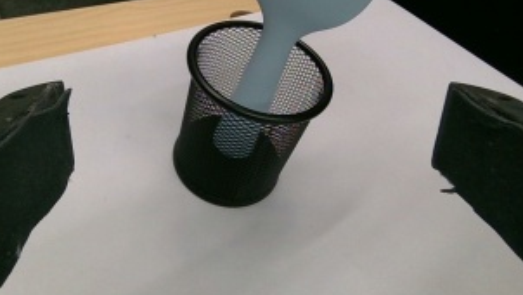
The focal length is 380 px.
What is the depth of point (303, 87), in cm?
25.2
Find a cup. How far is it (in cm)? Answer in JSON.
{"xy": [232, 179], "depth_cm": 24.4}
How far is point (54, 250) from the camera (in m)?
0.218
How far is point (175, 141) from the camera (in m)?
0.296
